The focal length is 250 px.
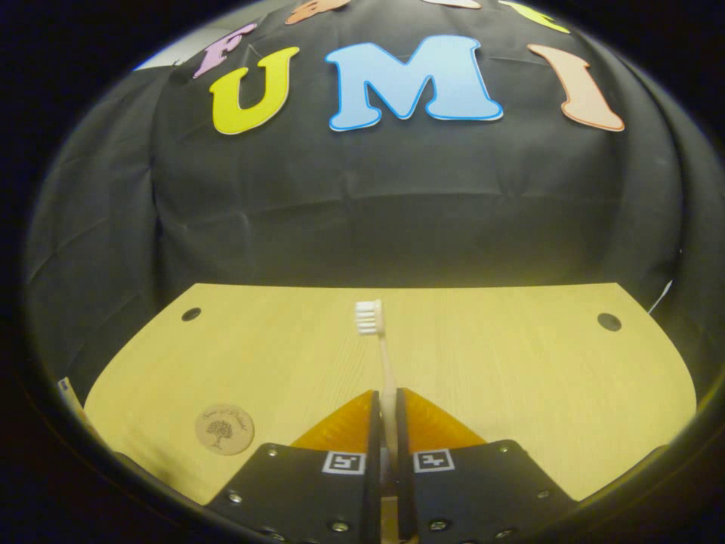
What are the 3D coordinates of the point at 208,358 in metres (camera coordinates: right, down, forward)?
(-0.269, 0.162, 0.329)

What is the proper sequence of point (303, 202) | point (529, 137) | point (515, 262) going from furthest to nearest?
point (303, 202), point (515, 262), point (529, 137)

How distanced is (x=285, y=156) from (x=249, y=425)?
1.884 ft

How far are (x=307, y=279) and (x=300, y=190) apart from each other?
0.247 metres

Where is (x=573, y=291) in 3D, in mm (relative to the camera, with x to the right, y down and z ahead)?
(436, 42, 364)

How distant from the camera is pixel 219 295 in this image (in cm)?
54.3

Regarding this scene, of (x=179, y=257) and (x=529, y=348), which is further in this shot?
(x=179, y=257)

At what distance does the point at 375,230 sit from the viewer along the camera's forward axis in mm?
501

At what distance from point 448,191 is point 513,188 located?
0.427ft

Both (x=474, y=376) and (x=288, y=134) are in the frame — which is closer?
(x=474, y=376)

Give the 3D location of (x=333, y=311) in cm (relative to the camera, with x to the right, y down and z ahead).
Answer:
(-5.4, 8.1, 43.6)

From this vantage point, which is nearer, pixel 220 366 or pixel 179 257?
pixel 220 366

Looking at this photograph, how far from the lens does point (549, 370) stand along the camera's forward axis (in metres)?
0.223

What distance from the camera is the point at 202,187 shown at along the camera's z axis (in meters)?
0.577

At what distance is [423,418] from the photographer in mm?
98

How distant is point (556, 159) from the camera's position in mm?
306

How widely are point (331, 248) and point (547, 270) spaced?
49.0 cm

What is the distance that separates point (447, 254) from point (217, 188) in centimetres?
63.9

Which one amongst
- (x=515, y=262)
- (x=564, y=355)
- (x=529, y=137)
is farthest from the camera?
(x=515, y=262)

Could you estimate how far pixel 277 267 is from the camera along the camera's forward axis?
61.7 centimetres

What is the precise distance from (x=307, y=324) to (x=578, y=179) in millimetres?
619

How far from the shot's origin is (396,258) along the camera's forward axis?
512mm

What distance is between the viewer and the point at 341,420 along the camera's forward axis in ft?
0.329
